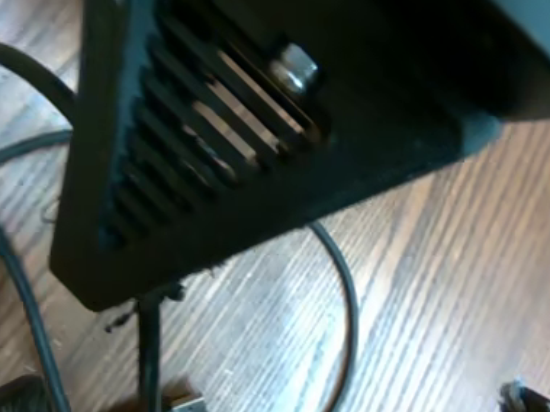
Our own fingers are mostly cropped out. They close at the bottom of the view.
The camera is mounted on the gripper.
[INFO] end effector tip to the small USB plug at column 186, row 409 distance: 11 cm
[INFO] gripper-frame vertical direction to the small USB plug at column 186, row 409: down
